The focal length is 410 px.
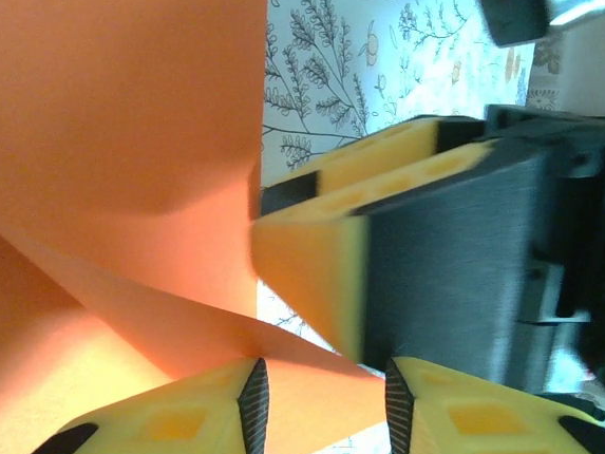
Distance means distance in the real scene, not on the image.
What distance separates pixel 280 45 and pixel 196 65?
3.7 cm

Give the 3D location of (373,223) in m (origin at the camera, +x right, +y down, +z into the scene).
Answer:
(0.014, -0.001, 0.079)

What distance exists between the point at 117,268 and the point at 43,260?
0.018 metres

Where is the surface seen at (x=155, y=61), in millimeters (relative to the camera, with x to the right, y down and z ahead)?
(-36, -41, 103)

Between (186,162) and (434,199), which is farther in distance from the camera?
(186,162)

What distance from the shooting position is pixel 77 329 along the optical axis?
0.101 meters

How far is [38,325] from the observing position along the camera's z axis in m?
0.093

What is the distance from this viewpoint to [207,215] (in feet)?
0.417

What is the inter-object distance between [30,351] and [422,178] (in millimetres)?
94

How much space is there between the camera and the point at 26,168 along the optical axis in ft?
0.279

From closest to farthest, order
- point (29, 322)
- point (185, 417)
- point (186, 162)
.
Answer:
point (185, 417) < point (29, 322) < point (186, 162)

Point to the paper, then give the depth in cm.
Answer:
(135,130), 10.2 cm

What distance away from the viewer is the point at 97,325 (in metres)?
0.105

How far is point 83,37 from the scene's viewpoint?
0.089 m

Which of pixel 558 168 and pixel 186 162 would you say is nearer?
pixel 558 168

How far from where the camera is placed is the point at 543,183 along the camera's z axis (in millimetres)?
81

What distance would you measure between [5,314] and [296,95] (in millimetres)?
108

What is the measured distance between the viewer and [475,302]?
0.285 ft
